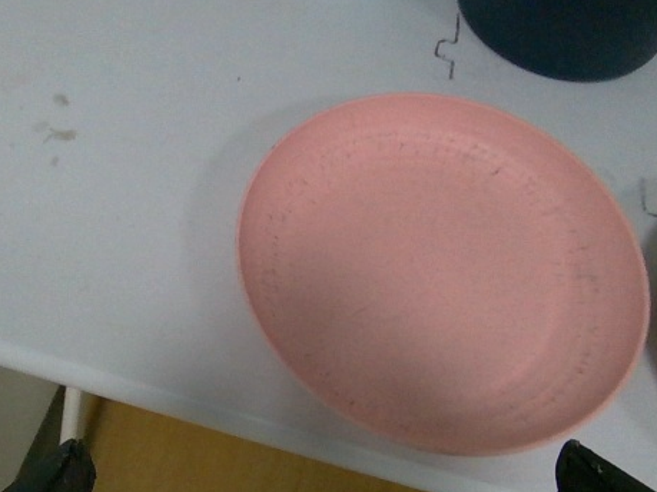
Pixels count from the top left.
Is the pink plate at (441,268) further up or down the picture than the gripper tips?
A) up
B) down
A
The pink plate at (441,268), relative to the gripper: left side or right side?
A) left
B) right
B
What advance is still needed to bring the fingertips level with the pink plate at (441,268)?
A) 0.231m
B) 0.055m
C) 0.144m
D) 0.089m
A
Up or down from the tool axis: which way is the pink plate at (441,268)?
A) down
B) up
A
